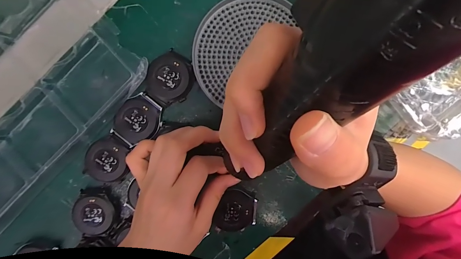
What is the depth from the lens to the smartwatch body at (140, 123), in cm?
25.5
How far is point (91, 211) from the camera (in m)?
0.261
